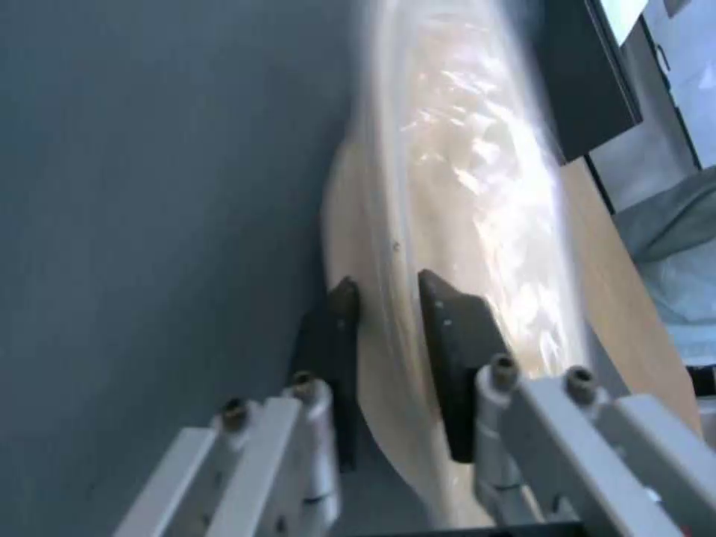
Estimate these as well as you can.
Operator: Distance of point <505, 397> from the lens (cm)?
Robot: About 8.8 centimeters
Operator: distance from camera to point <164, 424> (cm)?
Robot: About 11.5 centimeters
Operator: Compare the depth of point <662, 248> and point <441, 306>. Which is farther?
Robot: Point <662, 248>
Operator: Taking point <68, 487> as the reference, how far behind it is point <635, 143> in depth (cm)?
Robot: About 223.2 centimeters
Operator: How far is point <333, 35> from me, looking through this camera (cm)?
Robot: About 21.7 centimeters
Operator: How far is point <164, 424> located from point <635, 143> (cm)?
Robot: About 295.7 centimeters
